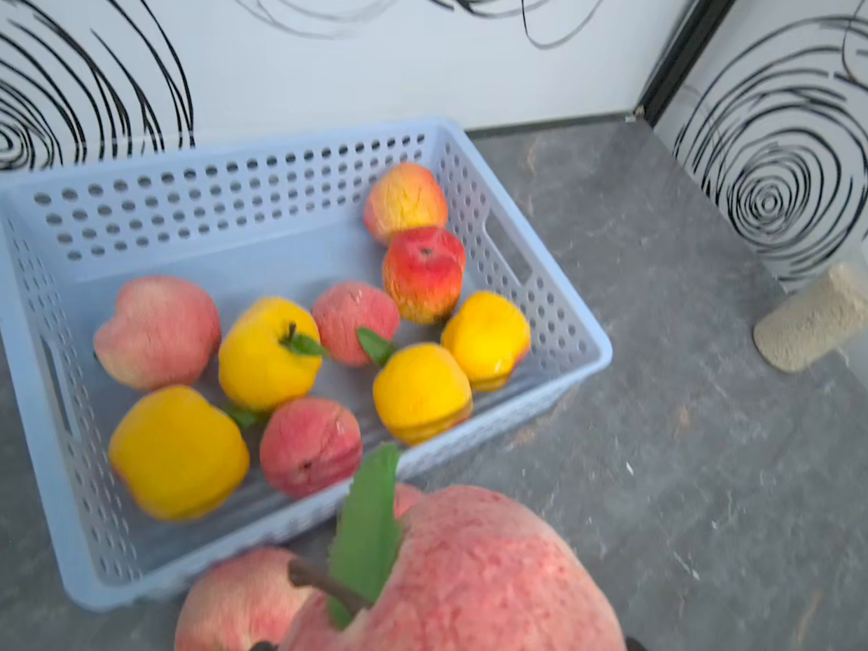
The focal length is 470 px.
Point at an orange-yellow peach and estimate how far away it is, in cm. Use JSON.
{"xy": [406, 202], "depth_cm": 38.7}
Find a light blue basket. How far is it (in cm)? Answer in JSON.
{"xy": [243, 219], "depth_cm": 38.7}
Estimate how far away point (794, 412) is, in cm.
48.0
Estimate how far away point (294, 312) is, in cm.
31.4
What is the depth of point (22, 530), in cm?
27.9
